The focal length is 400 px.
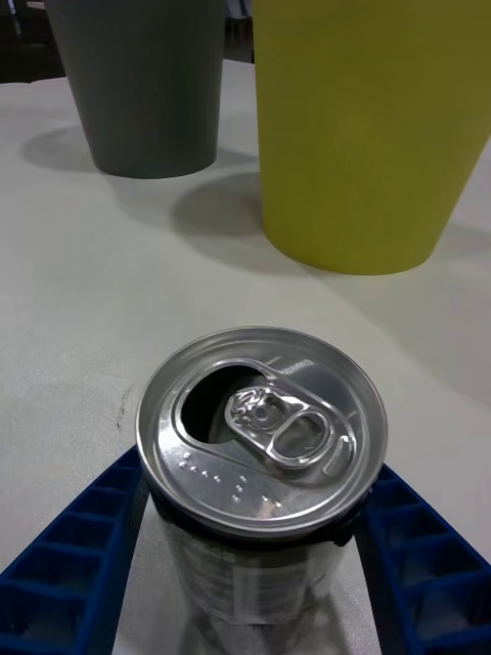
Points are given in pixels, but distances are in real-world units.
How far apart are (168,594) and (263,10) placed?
0.31m

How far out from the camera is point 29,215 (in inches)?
14.99

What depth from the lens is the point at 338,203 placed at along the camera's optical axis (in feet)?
0.91

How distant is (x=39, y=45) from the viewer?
4.79 metres

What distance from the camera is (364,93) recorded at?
0.741 feet

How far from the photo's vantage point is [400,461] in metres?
0.19

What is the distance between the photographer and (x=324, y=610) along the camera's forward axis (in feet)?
0.47

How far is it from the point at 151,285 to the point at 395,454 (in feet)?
0.65

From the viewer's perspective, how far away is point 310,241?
1.012 ft

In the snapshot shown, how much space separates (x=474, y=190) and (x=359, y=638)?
0.46 meters

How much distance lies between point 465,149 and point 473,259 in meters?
0.11

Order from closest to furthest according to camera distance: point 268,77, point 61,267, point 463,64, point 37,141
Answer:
point 463,64 → point 268,77 → point 61,267 → point 37,141

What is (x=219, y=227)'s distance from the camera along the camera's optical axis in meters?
0.37

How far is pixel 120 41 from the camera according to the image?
364 millimetres

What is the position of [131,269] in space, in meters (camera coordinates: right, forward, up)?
(-0.085, 0.312, 0.047)

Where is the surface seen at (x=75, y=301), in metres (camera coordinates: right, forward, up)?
(-0.116, 0.280, 0.020)

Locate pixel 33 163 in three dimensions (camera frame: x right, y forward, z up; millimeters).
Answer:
(-255, 488, 205)

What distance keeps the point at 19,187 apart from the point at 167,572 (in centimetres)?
42.7

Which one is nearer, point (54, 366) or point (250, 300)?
point (54, 366)

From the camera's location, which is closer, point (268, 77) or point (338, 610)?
point (338, 610)

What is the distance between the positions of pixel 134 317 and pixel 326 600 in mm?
192

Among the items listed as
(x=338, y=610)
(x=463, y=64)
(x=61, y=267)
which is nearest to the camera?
(x=338, y=610)

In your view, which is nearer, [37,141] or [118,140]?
[118,140]
